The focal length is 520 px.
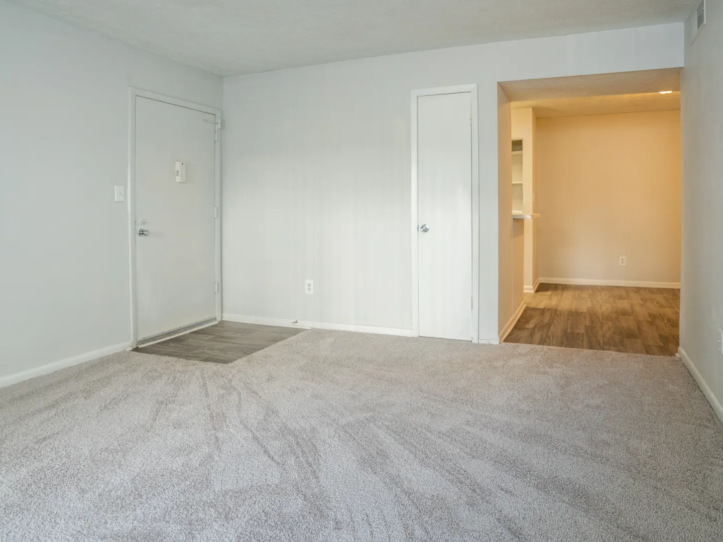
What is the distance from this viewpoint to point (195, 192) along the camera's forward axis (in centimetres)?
476

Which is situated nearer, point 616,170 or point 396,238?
point 396,238

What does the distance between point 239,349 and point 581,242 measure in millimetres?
5330

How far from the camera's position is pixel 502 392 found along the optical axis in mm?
2936

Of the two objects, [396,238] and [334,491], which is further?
[396,238]

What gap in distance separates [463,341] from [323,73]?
8.49 ft

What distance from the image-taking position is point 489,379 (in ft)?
10.4

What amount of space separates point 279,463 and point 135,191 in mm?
2801

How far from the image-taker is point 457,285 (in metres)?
4.16

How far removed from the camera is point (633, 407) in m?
2.61

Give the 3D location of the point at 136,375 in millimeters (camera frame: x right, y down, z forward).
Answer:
(-1430, 672, 3486)

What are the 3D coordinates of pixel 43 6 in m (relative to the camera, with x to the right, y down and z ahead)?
(-1.92, -1.61, 3.35)

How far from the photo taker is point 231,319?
5.12 m

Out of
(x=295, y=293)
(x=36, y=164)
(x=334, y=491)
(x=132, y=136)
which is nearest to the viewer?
(x=334, y=491)

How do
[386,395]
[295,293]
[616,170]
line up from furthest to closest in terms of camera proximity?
[616,170], [295,293], [386,395]

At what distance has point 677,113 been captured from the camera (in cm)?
667

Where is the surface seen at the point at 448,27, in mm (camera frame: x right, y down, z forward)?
(608, -1686, 3580)

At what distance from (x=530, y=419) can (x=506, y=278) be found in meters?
2.05

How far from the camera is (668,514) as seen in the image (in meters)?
1.66

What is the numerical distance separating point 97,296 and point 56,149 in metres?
1.04

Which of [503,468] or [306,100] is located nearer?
[503,468]

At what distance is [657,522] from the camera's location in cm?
162

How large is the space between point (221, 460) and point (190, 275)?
2783mm
